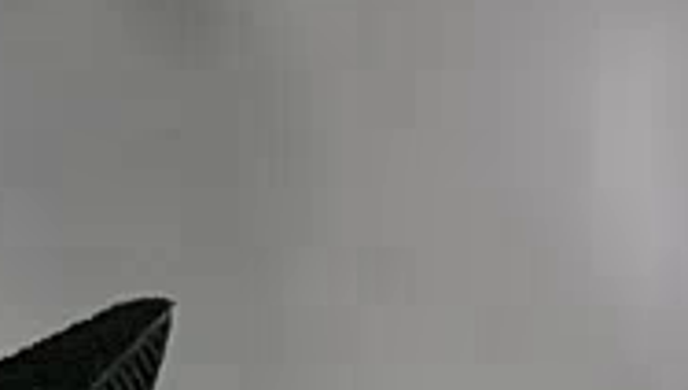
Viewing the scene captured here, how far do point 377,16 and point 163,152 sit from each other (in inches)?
2.94

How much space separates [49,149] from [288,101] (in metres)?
0.066

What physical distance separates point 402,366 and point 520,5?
143mm

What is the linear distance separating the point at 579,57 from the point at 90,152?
164 mm

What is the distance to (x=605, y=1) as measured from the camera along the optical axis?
10.67 inches

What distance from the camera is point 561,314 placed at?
33.0 centimetres

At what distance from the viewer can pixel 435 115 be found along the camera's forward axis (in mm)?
269

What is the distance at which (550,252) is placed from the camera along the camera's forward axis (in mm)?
313

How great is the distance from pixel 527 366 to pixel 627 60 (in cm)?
13.5

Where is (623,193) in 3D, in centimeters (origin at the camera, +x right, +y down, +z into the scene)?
(11.4, 0.0, 31.3)

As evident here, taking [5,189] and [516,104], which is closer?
[5,189]

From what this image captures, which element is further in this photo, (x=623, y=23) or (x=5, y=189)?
(x=623, y=23)

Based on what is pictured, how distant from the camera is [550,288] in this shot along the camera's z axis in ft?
1.055

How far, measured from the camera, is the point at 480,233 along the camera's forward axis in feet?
0.975

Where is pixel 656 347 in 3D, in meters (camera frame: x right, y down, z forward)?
(0.145, 0.072, 0.361)

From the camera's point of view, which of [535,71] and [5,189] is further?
[535,71]

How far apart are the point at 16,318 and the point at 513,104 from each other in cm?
16.7

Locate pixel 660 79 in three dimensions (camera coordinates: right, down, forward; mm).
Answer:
(124, -45, 295)

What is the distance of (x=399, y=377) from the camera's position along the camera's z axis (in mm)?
313

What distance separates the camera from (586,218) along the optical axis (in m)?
0.312

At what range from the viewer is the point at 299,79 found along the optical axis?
0.813 feet
